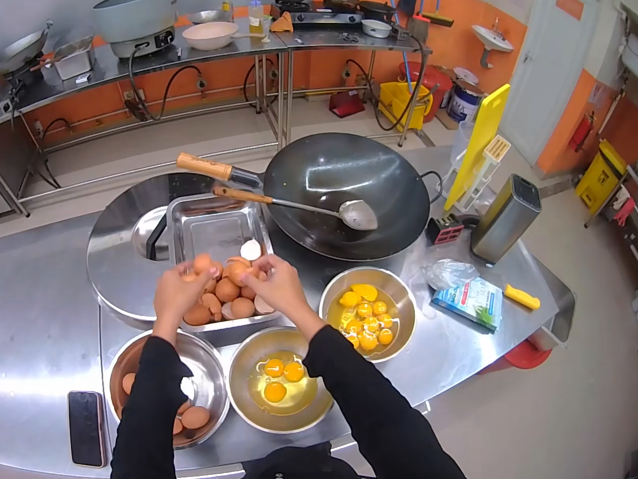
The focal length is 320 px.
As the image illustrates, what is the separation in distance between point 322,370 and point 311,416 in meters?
0.151

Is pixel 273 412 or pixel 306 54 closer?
pixel 273 412

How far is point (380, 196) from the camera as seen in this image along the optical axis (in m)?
0.809

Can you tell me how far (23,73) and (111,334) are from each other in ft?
5.963

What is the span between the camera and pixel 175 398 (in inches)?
14.68

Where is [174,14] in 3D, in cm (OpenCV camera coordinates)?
(-69.4, -119.3, 121.7)

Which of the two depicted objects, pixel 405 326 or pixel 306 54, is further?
pixel 306 54

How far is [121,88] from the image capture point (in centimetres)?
187.6

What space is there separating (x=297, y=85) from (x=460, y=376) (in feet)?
8.693

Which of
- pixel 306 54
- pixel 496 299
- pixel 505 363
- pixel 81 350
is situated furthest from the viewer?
pixel 306 54

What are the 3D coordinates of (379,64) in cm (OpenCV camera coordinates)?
(64.6, -162.5, 264.4)

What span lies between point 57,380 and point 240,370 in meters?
0.425

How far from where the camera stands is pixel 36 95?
121.3cm

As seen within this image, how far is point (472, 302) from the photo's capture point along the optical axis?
0.698m

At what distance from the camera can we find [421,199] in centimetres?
71.7

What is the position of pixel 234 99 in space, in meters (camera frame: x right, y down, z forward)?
(-0.656, -1.153, 2.347)

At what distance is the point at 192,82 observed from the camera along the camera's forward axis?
2017mm

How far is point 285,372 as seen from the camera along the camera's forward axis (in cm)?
56.9

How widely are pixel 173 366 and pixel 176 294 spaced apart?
11.1 centimetres

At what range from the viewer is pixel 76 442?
1.280 feet

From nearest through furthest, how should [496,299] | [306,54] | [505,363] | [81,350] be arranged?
[81,350], [496,299], [505,363], [306,54]

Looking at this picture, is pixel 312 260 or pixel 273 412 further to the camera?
pixel 312 260

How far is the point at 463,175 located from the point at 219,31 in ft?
4.661
